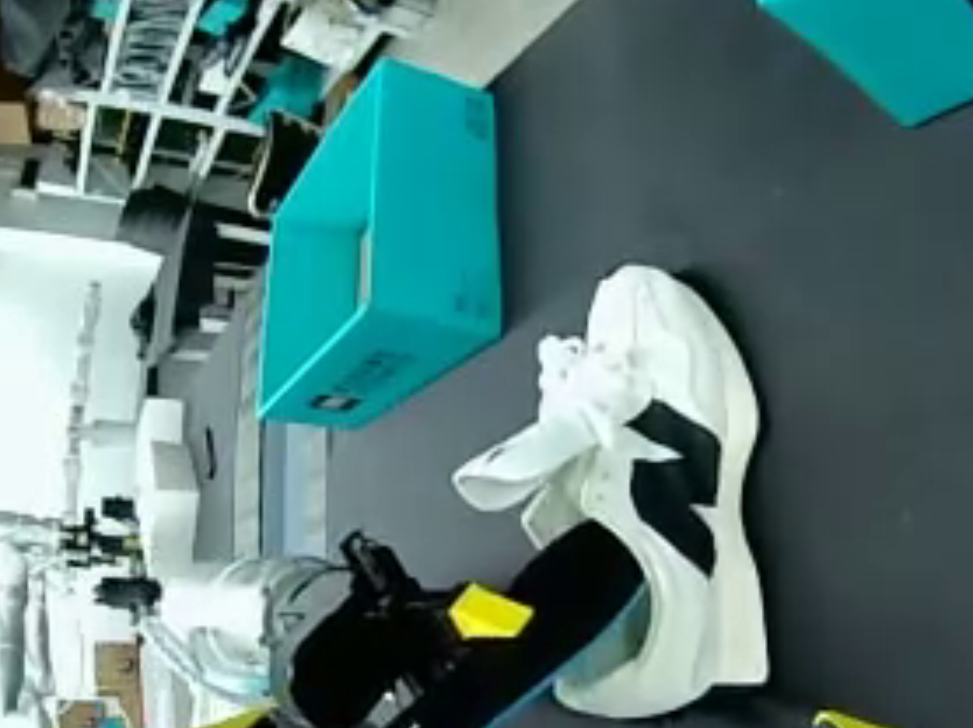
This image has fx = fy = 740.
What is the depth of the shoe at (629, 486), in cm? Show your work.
True size ≈ 23.4 cm
Edges: (559, 341), (725, 685)
Size in pixels = √((725 − 559)² + (685 − 341)²) = 382 px
Distance = focal length × true size ÷ size in pixels = 740 × 23.4 ÷ 382 = 45.3 cm
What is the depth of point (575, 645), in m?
0.361
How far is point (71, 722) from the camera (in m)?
3.397
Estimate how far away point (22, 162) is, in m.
3.764
